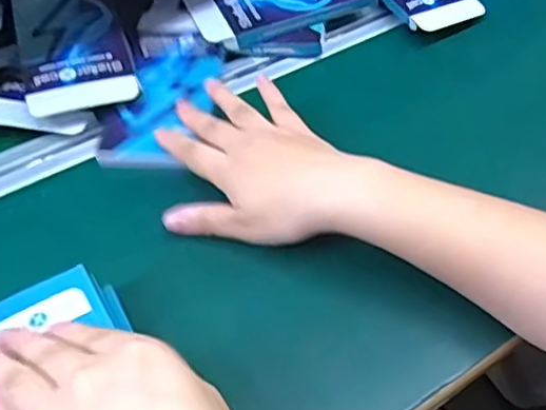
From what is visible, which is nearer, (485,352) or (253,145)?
(485,352)

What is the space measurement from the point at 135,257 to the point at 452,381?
220 millimetres

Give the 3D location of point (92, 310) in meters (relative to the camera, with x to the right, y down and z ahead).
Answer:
(-0.096, 0.059, 0.364)

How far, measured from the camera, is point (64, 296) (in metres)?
0.370

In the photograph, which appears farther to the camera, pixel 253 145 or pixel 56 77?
pixel 56 77

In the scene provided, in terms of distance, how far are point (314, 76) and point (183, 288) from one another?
0.215 metres

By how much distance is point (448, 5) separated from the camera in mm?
536

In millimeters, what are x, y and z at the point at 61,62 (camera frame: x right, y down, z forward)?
(-151, -105, 506)

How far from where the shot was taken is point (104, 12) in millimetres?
544

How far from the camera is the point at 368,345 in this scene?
36.2 centimetres

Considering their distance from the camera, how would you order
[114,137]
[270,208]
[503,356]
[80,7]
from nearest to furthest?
[503,356]
[270,208]
[114,137]
[80,7]

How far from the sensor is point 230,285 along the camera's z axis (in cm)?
39.8

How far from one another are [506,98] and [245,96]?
0.214 meters

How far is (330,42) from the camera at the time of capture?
0.552 meters

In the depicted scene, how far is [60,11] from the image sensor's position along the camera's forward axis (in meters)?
0.542

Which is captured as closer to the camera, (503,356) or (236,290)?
(503,356)

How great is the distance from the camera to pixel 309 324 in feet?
1.224

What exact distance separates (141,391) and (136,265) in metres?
0.155

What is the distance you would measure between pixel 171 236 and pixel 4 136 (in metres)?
0.164

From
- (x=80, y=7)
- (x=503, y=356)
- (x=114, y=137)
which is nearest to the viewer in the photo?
(x=503, y=356)

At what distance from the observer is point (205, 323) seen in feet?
1.273

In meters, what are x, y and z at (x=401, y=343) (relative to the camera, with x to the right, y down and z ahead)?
(0.078, 0.084, 0.358)

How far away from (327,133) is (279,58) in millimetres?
98
